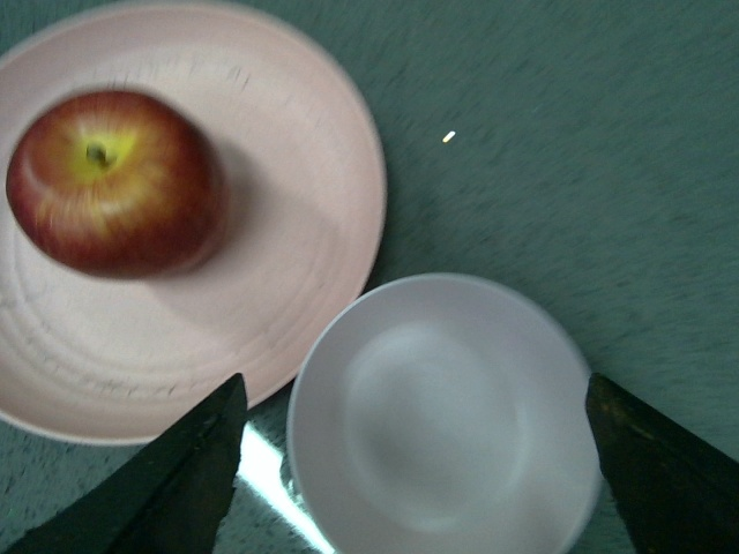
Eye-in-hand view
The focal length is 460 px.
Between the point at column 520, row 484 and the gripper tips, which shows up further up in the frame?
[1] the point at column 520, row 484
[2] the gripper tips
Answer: 2
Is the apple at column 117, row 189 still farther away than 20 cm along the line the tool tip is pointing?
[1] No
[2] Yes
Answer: 1
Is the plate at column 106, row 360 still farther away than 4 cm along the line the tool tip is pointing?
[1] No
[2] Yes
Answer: 2
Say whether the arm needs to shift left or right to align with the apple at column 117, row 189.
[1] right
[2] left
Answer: 2
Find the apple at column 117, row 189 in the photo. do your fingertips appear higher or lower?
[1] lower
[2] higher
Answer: 1
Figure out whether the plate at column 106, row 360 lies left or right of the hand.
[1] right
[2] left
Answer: 2
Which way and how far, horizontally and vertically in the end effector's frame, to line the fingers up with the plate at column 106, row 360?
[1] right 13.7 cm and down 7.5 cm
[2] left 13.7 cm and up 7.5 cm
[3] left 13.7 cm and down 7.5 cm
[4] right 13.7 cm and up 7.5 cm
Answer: 3
